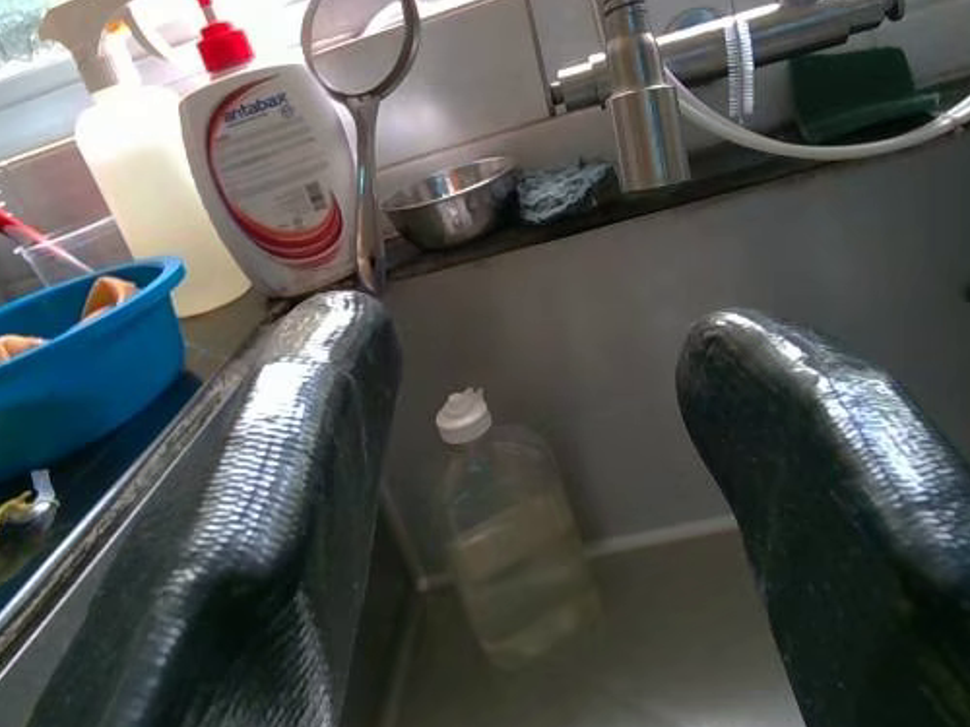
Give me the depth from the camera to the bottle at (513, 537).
Roughly 43.8 centimetres.

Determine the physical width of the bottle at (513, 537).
7.3 centimetres, roughly.

